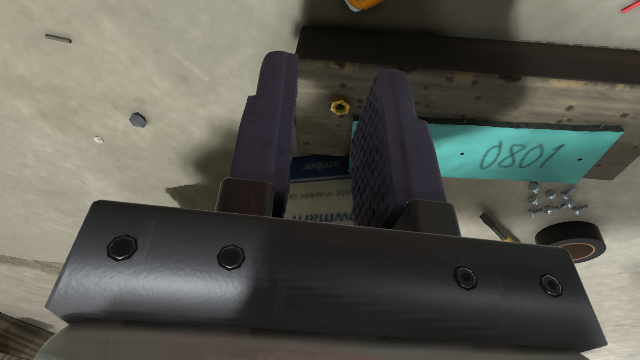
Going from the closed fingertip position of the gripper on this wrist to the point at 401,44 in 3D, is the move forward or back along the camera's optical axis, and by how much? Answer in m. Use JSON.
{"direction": "forward", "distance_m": 0.069}

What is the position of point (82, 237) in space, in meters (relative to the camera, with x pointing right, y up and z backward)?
(-0.039, -0.010, -0.060)

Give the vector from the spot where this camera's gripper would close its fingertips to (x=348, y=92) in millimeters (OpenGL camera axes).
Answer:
(13, 22, -72)

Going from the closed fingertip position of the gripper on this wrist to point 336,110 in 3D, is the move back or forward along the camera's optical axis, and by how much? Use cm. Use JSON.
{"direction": "forward", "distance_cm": 7.7}

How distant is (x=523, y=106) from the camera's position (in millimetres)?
196

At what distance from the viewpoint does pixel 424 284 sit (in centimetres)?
6.6

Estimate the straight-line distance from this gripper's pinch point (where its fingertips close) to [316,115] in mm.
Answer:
89

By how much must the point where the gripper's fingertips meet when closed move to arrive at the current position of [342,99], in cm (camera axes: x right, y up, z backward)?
(1.0, 1.8, -7.1)

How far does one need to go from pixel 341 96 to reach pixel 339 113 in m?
0.01

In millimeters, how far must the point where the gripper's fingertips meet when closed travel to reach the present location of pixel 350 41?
86

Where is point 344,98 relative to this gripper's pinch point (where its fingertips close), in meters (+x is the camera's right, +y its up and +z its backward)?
(0.011, 0.019, -0.073)

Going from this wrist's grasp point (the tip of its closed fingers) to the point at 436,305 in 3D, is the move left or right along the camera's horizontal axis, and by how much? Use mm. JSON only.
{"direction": "right", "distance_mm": 18}

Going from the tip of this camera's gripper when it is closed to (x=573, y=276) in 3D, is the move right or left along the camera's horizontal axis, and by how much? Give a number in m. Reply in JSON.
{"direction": "right", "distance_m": 0.048}

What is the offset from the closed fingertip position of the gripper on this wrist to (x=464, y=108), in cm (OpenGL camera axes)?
(7.7, 1.3, -7.3)

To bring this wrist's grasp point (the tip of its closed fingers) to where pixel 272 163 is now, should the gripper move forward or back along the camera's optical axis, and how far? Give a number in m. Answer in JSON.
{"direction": "back", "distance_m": 0.045}

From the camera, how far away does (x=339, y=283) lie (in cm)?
6.3

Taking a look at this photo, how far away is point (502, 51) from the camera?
0.20 m

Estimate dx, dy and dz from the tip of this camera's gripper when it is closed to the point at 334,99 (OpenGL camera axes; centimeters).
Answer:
(0.5, 1.8, -7.3)
